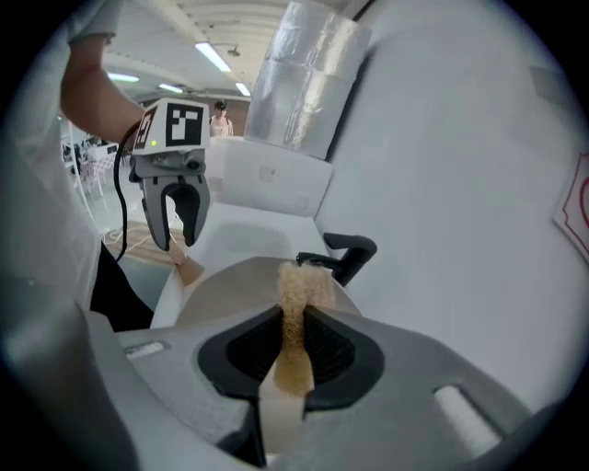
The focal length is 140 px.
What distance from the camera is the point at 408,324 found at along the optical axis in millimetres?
174

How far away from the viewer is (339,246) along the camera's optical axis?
0.18m

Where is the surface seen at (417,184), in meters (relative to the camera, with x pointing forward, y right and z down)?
(0.206, 0.230, -0.095)

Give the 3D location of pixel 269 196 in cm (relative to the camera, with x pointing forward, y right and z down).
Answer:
(55.9, -11.2, -15.7)

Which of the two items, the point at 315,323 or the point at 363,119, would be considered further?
the point at 363,119

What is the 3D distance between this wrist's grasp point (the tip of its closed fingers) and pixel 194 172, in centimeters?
21.9

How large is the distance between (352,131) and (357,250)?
482mm

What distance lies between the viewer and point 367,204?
13.24 inches

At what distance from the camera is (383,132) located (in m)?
0.29

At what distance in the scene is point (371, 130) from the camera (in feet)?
1.10

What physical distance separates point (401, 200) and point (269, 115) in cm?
55.1

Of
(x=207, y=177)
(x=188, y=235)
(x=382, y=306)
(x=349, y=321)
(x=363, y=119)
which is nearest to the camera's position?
(x=349, y=321)

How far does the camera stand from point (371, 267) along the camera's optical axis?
0.956ft

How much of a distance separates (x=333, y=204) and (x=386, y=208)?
244 mm

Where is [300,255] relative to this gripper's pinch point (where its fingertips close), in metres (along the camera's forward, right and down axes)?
(0.130, 0.014, -0.016)

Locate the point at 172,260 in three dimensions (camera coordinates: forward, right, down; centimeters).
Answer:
(23.8, -26.7, 5.8)

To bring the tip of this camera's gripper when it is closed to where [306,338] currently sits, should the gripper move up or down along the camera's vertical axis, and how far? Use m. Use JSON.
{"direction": "down", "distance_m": 0.031}

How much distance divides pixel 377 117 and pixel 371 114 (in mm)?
45

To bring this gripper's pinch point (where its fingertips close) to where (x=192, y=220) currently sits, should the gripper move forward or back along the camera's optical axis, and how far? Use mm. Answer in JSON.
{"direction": "forward", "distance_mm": 81}

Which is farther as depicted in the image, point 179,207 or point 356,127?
point 356,127

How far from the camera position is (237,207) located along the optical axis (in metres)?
0.51

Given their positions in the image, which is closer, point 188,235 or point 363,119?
point 188,235

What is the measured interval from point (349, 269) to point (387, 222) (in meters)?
0.14

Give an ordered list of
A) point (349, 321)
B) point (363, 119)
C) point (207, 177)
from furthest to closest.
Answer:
point (207, 177), point (363, 119), point (349, 321)

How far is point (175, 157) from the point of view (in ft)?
0.43

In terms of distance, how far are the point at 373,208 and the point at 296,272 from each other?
0.30 meters

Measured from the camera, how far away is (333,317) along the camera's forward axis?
0.261ft
